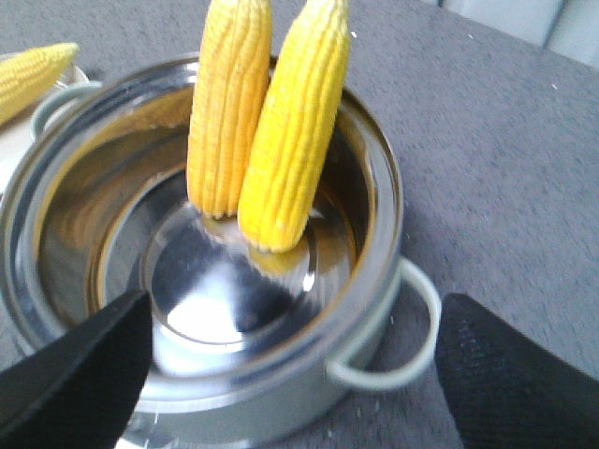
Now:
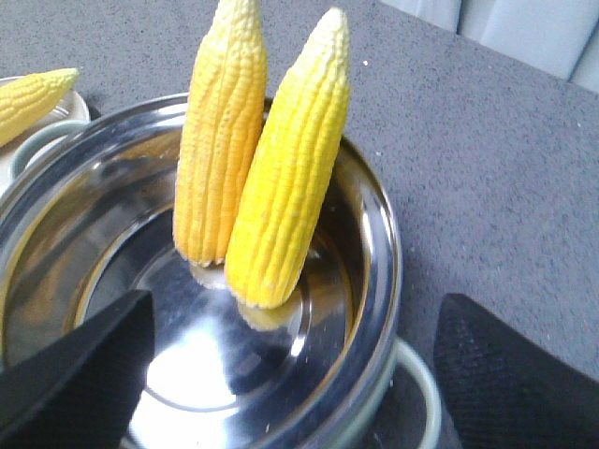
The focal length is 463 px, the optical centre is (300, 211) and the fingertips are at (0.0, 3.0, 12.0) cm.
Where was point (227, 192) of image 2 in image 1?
[239, 142]
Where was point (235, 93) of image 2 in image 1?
[245, 45]
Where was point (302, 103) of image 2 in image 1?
[308, 51]
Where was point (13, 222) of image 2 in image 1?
[39, 176]
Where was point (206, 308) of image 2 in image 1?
[220, 256]
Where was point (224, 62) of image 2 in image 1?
[235, 15]
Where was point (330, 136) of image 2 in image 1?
[335, 83]
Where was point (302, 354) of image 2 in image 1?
[311, 296]
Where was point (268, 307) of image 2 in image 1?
[279, 250]
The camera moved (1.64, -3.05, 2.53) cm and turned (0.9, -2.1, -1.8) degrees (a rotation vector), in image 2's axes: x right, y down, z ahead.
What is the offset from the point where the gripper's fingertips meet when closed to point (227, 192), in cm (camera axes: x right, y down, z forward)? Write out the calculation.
Match in image 1: (239, 142)
Lens distortion: small
With the camera's turn undone = (239, 142) rotated by (-0.9, 2.1, 1.8) degrees = (258, 148)
Disparity in y = 148 - 192 = -44 px
Pixels from centre = 148 - 211 = -63 px
Depth = (focal length · move down - pixels from centre · move ahead) / disparity = (463 · (-3.05) - (-63) · 2.53) / (-44) = (-1412.15 - (-159.39)) / (-44) = -1252.76 / (-44) = 28.5 cm
Right of the camera = (x - centre x) · depth / focal length = (227 - 300) · 28.5 / 463 = -4.5 cm
Down from the camera = (y - centre y) · depth / focal length = (192 - 211) · 28.5 / 463 = -1.2 cm
From the fingertips = (right, down, depth) - fingertips = (-4.5, -1.2, 28.5) - (0.0, 3.0, 12.0) = (-4.5, -4.2, 16.5) cm
Between the fingers? no
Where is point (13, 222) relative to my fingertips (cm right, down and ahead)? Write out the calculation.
Match in image 1: (39, 176)
Lens distortion: small
With the camera's turn undone = (39, 176) rotated by (-0.9, 2.1, 1.8) degrees = (62, 176)
Disparity in x = 62 - 13 = 49 px
Pixels from centre = 62 - 300 = -238 px
Depth = (focal length · move right - pixels from centre · move ahead) / disparity = (463 · 1.64 - (-238) · 2.53) / 49 = (759.32 - (-602.14)) / 49 = 1361.46 / 49 = 27.8 cm
Right of the camera = (x - centre x) · depth / focal length = (13 - 300) · 27.8 / 463 = -17.2 cm
Down from the camera = (y - centre y) · depth / focal length = (222 - 211) · 27.8 / 463 = 0.7 cm
From the fingertips = (right, down, depth) - fingertips = (-17.2, 0.7, 27.8) - (0.0, 3.0, 12.0) = (-17.2, -2.3, 15.8) cm
Between the fingers? no
